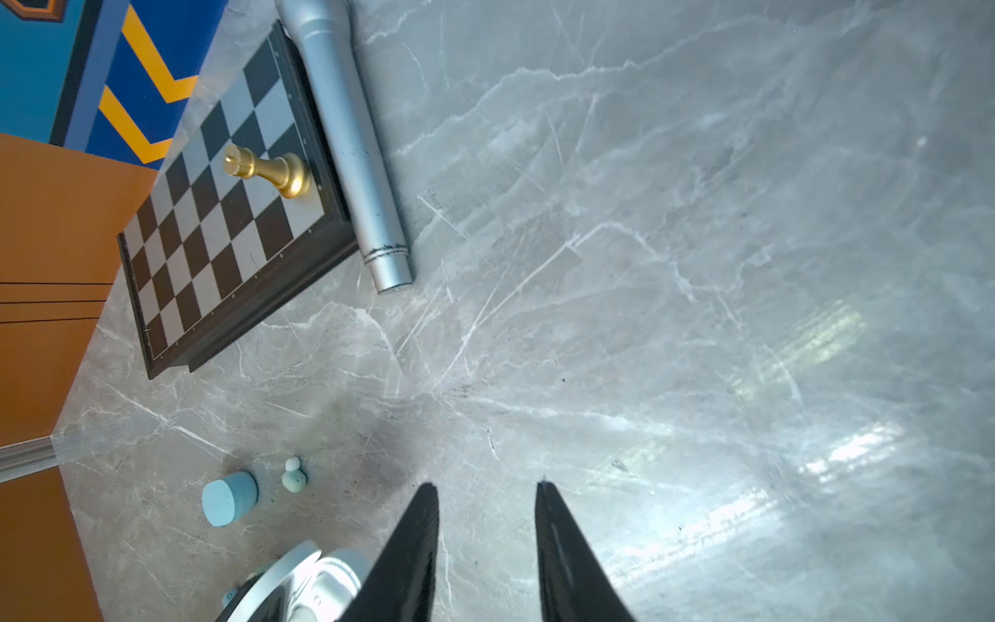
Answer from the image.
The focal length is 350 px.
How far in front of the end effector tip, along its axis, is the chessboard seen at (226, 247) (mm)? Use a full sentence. Only counting the approach direction, the chessboard seen at (226, 247) is forward of the fingertip plane by 223 millimeters.
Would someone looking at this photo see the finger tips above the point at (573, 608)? Yes.
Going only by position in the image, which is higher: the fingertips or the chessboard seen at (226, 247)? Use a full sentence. The chessboard seen at (226, 247) is higher in the image.
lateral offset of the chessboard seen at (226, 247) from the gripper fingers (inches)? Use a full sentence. I need to move sideways to line up with the chessboard seen at (226, 247), and the move is 8.5 inches to the left.
